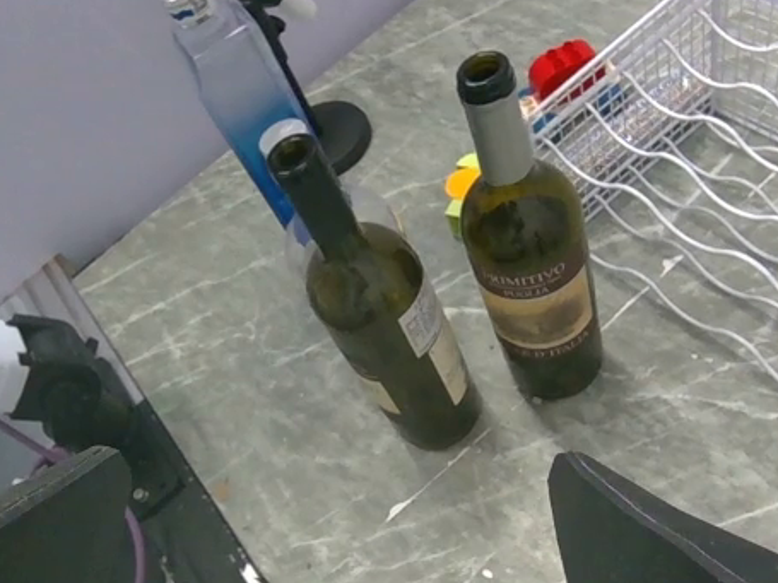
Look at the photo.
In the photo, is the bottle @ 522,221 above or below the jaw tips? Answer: above
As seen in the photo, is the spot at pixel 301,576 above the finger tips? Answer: no
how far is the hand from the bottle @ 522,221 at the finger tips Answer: about 12.2 inches
